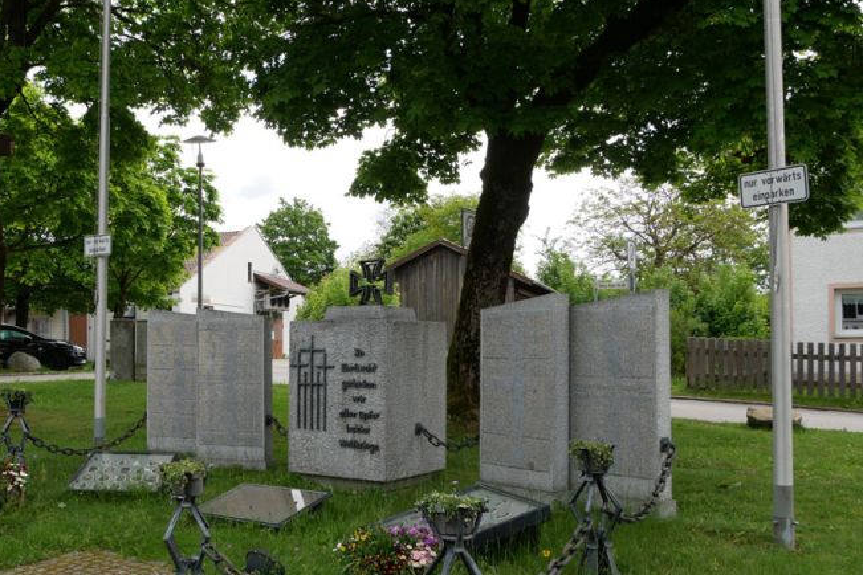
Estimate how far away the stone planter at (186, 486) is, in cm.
509.0
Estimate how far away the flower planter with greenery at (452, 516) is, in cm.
399.0
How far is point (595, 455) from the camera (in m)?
5.46
